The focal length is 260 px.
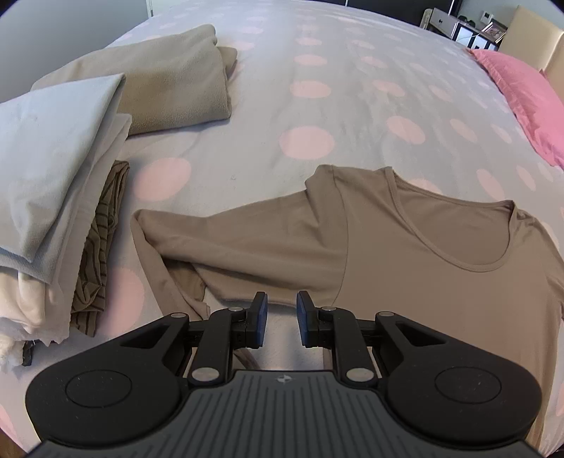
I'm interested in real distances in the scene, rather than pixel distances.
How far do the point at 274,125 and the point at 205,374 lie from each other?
1.102ft

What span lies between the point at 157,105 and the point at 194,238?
8.48 inches

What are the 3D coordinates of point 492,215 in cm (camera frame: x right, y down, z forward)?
(31.2, -2.7, 30.2)

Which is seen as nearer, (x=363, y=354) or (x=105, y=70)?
(x=363, y=354)

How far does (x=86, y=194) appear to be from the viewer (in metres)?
0.18

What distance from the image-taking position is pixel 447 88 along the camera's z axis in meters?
0.52

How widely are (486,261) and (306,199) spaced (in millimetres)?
245

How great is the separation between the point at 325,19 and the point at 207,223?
932mm

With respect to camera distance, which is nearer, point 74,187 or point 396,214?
point 74,187

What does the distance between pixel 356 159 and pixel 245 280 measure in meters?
0.21

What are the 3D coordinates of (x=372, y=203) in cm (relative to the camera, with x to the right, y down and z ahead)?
(9.9, -3.4, 28.1)

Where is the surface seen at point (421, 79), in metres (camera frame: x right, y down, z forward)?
(0.349, -0.391, 0.514)

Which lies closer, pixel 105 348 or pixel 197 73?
pixel 105 348

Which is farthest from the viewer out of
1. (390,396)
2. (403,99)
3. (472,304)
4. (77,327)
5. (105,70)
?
(403,99)

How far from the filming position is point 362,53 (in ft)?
1.80

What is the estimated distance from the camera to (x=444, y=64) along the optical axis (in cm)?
64.5

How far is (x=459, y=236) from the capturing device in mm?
275

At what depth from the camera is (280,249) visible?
0.795ft

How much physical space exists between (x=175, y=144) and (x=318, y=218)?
0.21 m

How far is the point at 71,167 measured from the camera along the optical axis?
0.14 meters

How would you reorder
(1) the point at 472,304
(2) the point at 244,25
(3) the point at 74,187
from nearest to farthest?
(3) the point at 74,187 → (1) the point at 472,304 → (2) the point at 244,25

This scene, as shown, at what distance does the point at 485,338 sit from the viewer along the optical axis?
21.0 cm

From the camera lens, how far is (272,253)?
0.24 metres
